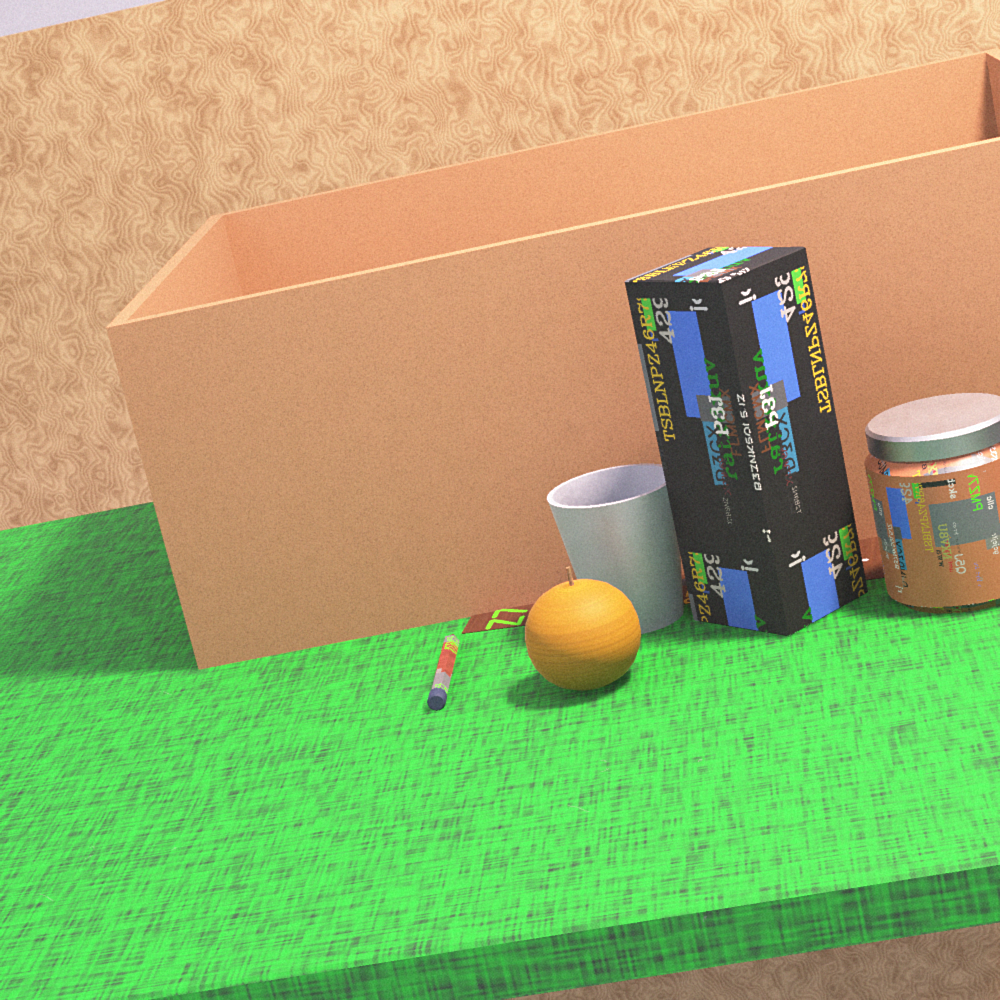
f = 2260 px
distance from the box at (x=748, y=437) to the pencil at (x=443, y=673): 0.2m
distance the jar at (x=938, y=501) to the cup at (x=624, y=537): 0.2m
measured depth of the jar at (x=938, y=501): 1.2m
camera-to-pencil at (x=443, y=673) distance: 1.3m
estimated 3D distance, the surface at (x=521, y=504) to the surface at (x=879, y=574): 0.2m
